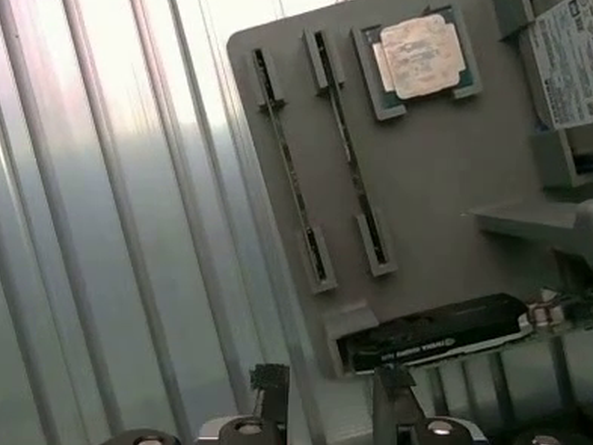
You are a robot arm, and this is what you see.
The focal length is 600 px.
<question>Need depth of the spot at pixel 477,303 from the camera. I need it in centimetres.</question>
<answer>Maybe 31.8 cm.</answer>
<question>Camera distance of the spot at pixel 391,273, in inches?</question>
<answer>Depth: 14.0 in.</answer>
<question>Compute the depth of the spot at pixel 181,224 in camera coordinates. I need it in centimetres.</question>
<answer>Close to 36.3 cm.</answer>
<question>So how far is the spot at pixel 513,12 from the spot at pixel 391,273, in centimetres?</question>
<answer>Straight line: 16.5 cm.</answer>
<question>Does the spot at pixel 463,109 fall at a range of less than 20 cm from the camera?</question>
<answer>no</answer>
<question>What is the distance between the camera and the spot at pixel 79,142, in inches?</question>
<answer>It's roughly 14.1 in from the lens.</answer>
